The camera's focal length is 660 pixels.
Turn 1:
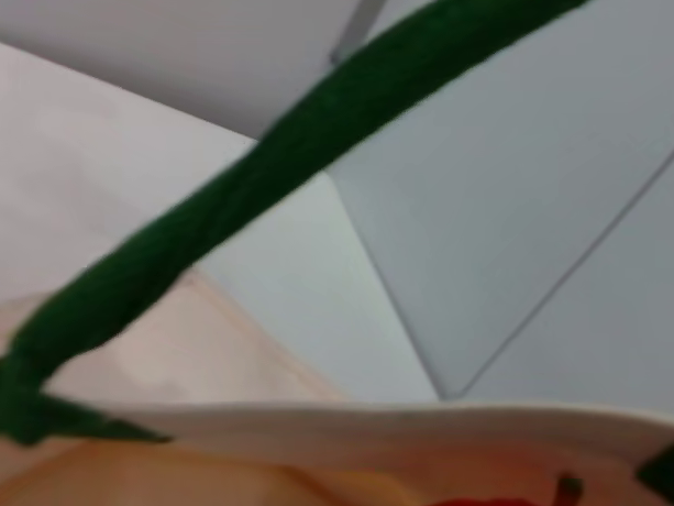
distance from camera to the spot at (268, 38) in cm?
65.2

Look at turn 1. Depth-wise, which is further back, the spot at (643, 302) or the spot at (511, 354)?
spot at (511, 354)

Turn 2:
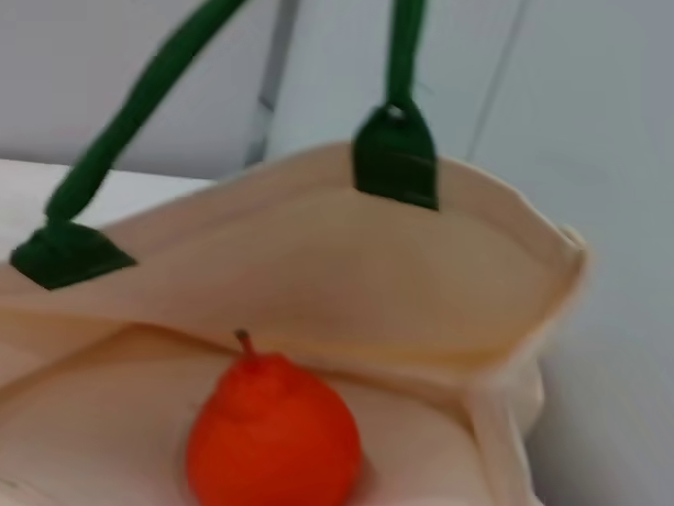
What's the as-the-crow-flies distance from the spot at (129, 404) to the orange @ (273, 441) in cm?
11.3

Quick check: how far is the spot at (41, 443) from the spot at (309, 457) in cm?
13.9

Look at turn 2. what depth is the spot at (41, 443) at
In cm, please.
33.8

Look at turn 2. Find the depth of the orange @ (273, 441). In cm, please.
30.6

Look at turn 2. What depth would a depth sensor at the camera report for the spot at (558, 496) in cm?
42.8

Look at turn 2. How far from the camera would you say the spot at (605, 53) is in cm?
40.7

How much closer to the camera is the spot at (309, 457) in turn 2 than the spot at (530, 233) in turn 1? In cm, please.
13.8

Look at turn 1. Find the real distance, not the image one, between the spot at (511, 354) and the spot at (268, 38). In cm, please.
39.5

